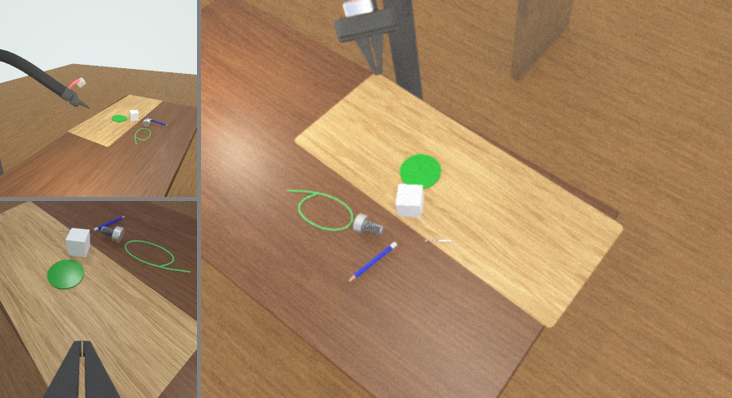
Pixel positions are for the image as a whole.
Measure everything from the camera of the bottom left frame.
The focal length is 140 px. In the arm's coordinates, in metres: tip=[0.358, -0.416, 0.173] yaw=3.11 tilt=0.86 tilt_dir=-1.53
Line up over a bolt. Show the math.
Bolt: pixel (113, 233)
Where the gripper would land if lowered vertically: (87, 357)
Gap right in the picture ≈ 0.071 m
Gap up in the picture ≈ 0.282 m
Picture right, in the arm's axes = (cos(yaw), sin(yaw)) = (cos(3.11), sin(3.11)) = (-1.000, 0.032)
Picture up, in the arm's axes = (-sin(yaw), cos(yaw)) = (-0.032, -1.000)
Move = gap right × picture right + gap up × picture up = 0.071 × (-1.000, 0.032) + 0.282 × (-0.032, -1.000) = (-0.080, -0.280) m
New position = tip + move = (0.358, -0.416) + (-0.080, -0.280) = (0.278, -0.696) m
Distance to move = √((-0.080)² + (-0.280)²) = 0.291 m
Already lined up (within 0.02 m)? 0.291 ≥ 0.02, so no
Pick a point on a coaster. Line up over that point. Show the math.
Coaster: pixel (65, 274)
Where the gripper would land if lowered vertically: (87, 357)
Gap right in the picture ≈ -0.049 m
Gap up in the picture ≈ 0.179 m
Picture right, in the arm's axes = (cos(yaw), sin(yaw)) = (cos(3.11), sin(3.11)) = (-1.000, 0.032)
Picture up, in the arm's axes = (-sin(yaw), cos(yaw)) = (-0.032, -1.000)
Move = gap right × picture right + gap up × picture up = -0.049 × (-1.000, 0.032) + 0.179 × (-0.032, -1.000) = (0.043, -0.181) m
New position = tip + move = (0.358, -0.416) + (0.043, -0.181) = (0.401, -0.597) m
Distance to move = √(0.043² + (-0.181)²) = 0.186 m
Already lined up (within 0.02 m)? 0.186 ≥ 0.02, so no
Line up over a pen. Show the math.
Pen: pixel (109, 223)
Where the gripper would land if lowered vertically: (87, 357)
Gap right in the picture ≈ 0.070 m
Gap up in the picture ≈ 0.364 m
Picture right, in the arm's axes = (cos(yaw), sin(yaw)) = (cos(3.11), sin(3.11)) = (-1.000, 0.032)
Picture up, in the arm's axes = (-sin(yaw), cos(yaw)) = (-0.032, -1.000)
Move = gap right × picture right + gap up × picture up = 0.070 × (-1.000, 0.032) + 0.364 × (-0.032, -1.000) = (-0.082, -0.362) m
New position = tip + move = (0.358, -0.416) + (-0.082, -0.362) = (0.276, -0.778) m
Distance to move = √((-0.082)² + (-0.362)²) = 0.371 m
Already lined up (within 0.02 m)? 0.371 ≥ 0.02, so no
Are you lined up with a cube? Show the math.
Cube: pixel (78, 242)
Where the gripper would land if lowered vertically: (87, 357)
Gap right in the picture ≈ -0.016 m
Gap up in the picture ≈ 0.239 m
Picture right, in the arm's axes = (cos(yaw), sin(yaw)) = (cos(3.11), sin(3.11)) = (-1.000, 0.032)
Picture up, in the arm's axes = (-sin(yaw), cos(yaw)) = (-0.032, -1.000)
Move = gap right × picture right + gap up × picture up = -0.016 × (-1.000, 0.032) + 0.239 × (-0.032, -1.000) = (0.008, -0.240) m
New position = tip + move = (0.358, -0.416) + (0.008, -0.240) = (0.366, -0.656) m
Distance to move = √(0.008² + (-0.240)²) = 0.240 m
Lined up (within 0.02 m)? 0.240 ≥ 0.02, so no
